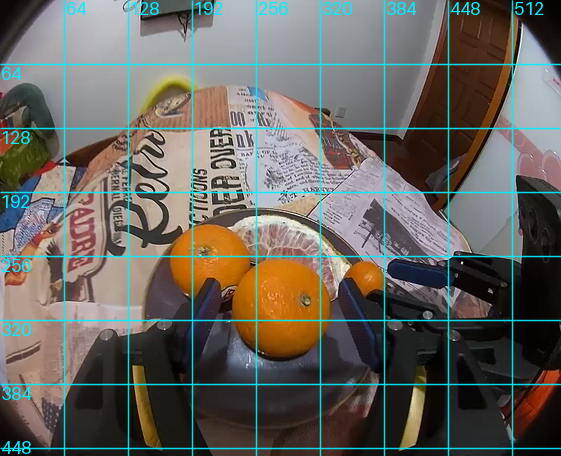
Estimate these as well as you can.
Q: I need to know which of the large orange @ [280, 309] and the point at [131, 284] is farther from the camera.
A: The point at [131, 284]
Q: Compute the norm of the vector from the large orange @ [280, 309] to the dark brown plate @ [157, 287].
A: 10.7cm
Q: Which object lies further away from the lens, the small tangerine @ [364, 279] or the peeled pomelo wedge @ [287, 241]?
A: The peeled pomelo wedge
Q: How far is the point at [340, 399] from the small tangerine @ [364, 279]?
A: 9.4cm
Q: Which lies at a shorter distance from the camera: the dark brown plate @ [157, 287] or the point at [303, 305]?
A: The point at [303, 305]
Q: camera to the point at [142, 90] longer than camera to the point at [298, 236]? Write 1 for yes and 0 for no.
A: 1
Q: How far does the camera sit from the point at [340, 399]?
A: 11.1cm
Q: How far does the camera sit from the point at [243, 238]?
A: 18.9cm
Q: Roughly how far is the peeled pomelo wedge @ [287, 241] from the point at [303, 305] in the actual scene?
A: 7.4cm
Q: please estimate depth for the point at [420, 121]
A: 160.9cm
